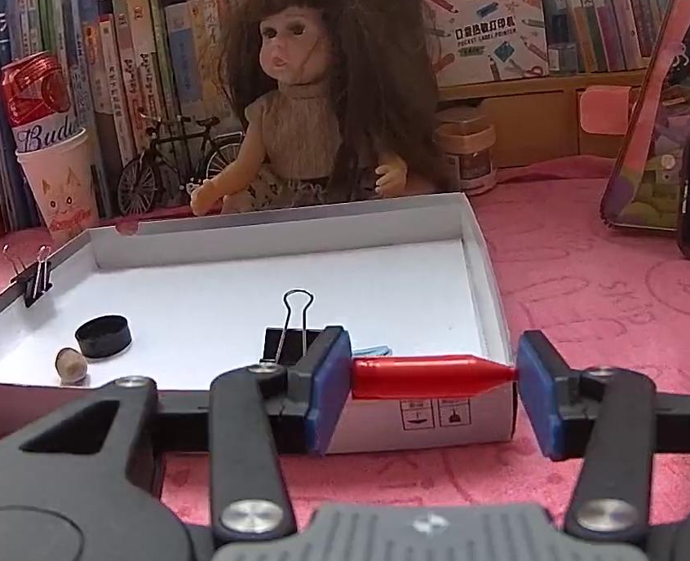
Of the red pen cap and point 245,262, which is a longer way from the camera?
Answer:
I think point 245,262.
